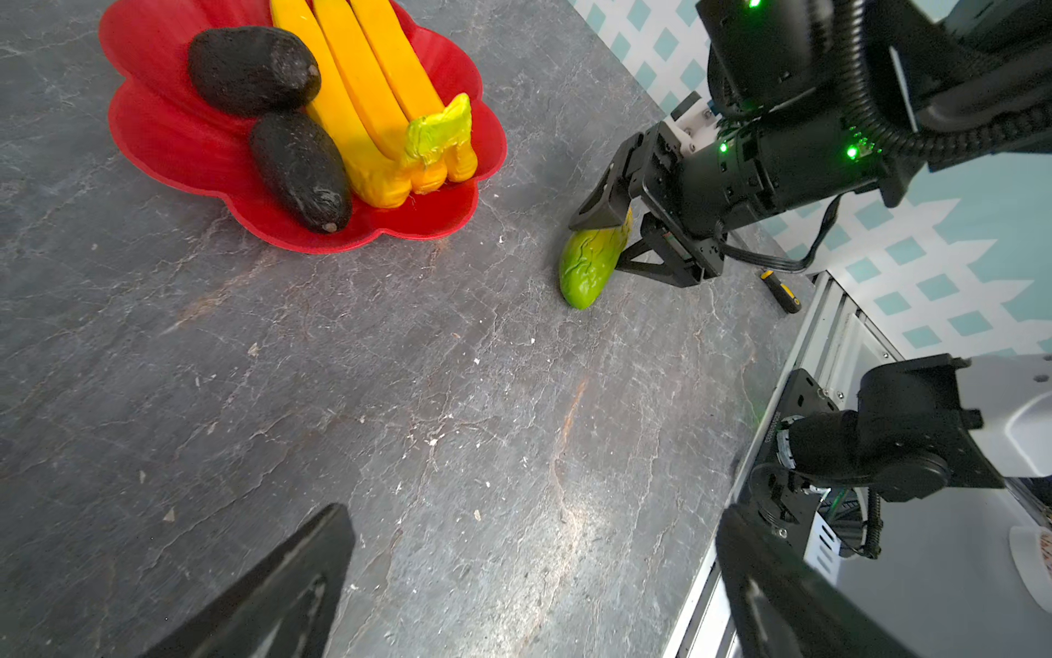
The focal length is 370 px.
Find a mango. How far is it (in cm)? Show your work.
Pixel: (589, 267)
Edges: (568, 240), (616, 264)
Span in the image = sqrt((616 - 568)^2 + (264 - 240)^2) = 54 px
Physical span: about 5.0 cm
Depth = focal length * physical span / span in the image = 370 * 5.0 / 54 = 34.3 cm
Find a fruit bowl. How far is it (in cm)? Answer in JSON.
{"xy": [170, 165], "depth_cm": 21.7}
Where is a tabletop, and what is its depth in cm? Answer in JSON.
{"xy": [399, 370], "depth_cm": 26.5}
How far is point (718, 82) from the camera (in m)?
0.199
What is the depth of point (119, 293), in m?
0.219
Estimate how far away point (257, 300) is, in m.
0.246
